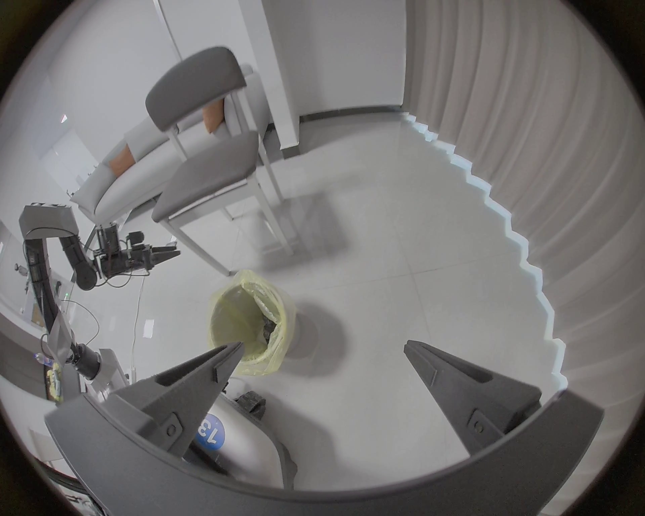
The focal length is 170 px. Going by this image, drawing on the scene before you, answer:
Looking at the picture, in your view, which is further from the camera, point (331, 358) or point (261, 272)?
point (261, 272)

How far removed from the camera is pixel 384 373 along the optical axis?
0.498 m

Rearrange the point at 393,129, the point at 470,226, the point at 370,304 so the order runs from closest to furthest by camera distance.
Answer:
the point at 370,304 < the point at 470,226 < the point at 393,129

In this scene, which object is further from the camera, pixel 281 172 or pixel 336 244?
pixel 281 172

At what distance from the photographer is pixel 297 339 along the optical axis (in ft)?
1.962

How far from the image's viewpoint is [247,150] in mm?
450

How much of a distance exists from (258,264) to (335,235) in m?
0.380

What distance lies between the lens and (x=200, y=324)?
67.9 cm

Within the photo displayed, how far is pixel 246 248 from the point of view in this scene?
84.1cm

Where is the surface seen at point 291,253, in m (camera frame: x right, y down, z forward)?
(-0.136, -0.026, 0.758)

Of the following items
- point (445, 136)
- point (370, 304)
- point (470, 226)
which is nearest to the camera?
point (370, 304)

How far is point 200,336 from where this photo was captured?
25.60 inches

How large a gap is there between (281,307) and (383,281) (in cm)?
41.5

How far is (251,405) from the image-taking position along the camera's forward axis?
0.408 metres

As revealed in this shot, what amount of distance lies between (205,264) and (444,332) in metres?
1.143

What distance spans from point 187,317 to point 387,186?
49.39 inches

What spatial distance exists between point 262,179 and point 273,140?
64.2 cm

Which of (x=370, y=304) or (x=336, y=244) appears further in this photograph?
(x=336, y=244)

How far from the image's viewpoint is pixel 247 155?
1.416 ft

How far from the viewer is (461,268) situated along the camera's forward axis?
614 millimetres

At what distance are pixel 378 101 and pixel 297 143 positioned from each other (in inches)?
43.28

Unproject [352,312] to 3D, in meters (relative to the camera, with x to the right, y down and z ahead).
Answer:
(0.110, 0.193, 0.617)

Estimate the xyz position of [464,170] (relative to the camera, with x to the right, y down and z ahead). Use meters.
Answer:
(0.964, -0.602, 0.901)
